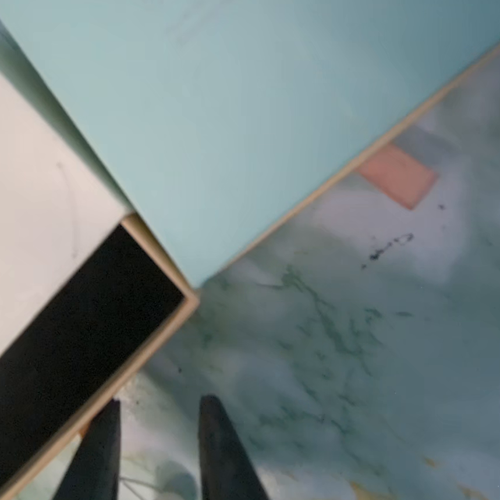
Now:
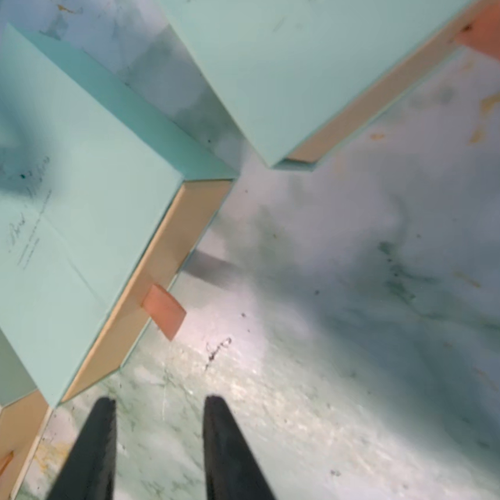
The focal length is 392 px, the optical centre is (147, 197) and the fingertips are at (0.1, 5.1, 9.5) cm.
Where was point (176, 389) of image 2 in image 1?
[302, 293]
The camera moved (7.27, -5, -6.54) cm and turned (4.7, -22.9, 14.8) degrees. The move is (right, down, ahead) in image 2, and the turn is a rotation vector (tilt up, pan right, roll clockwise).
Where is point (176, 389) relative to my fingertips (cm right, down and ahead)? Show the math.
Same point in image 1: (302, 293)
Lens distortion: small
Without the rotation = (302, 293) rotated by (-4.7, 22.9, -14.8) degrees = (573, 282)
Parallax in x = 573 − 176 = 397 px
Pixels from centre = 573 − 147 = 426 px
Depth = (focal length × move right − pixels from centre × move ahead) ÷ parallax = (392 × 7.27 − 426 × (-6.54)) ÷ 397 = (2849.84 − (-2786.04)) ÷ 397 = 5635.88 ÷ 397 = 14.2 cm
Right of the camera ≈ 1.1 cm
Down from the camera ≈ 6.5 cm
From the fingertips = (right, down, depth) − fingertips = (1.1, 6.5, 14.2) − (0.1, 5.1, 9.5) = (1.0, 1.4, 4.7) cm
Would the fingertips close on that exact spot? no
